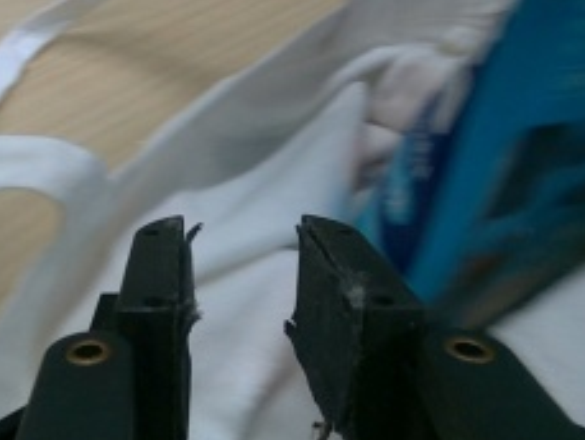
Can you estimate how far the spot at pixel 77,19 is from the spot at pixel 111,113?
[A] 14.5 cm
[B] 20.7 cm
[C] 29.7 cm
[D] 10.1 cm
D
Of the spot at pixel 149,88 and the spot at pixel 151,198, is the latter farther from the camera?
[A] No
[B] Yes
A
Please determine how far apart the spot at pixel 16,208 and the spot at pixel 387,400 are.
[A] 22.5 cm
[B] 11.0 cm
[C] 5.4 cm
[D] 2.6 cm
A
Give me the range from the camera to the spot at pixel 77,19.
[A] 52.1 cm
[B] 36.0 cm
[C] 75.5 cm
B
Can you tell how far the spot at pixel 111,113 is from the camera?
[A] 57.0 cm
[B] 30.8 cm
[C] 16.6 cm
B
